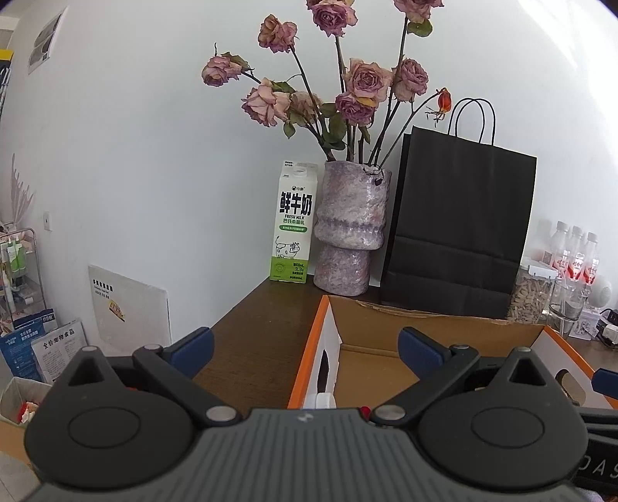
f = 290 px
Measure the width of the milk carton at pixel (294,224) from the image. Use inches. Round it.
3 inches
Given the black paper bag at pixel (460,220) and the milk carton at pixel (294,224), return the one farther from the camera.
the milk carton
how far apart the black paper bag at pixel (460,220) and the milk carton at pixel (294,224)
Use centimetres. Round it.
31 centimetres
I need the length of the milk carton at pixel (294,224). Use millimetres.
234 millimetres
